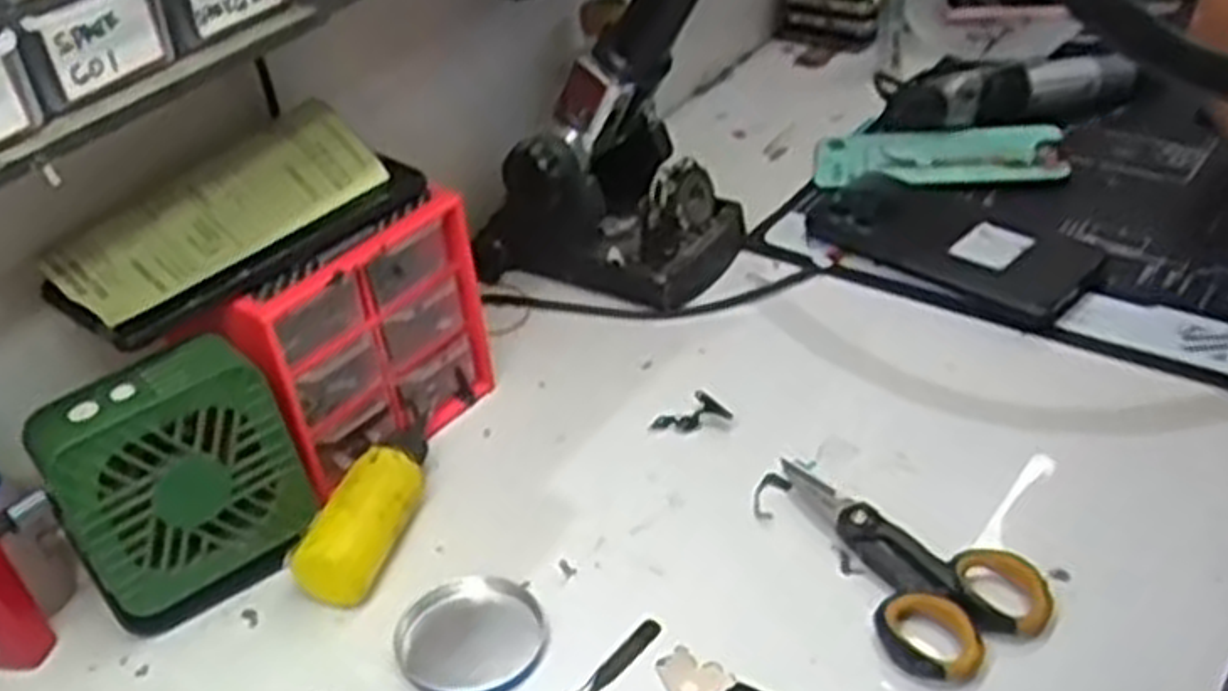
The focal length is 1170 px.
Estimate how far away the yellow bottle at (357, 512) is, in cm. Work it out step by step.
Edges: (424, 417), (304, 594)
Real size: about 10.4 cm
Apparent size = sqrt((424 - 304)^2 + (594 - 417)^2) = 214 px
Depth = focal length * real size / apparent size = 1170 * 10.4 / 214 = 56.9 cm
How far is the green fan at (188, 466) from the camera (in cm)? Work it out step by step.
Edges: (125, 368), (234, 594)
Real size: about 11.2 cm
Apparent size = sqrt((234 - 125)^2 + (594 - 368)^2) = 251 px
Depth = focal length * real size / apparent size = 1170 * 11.2 / 251 = 52.2 cm
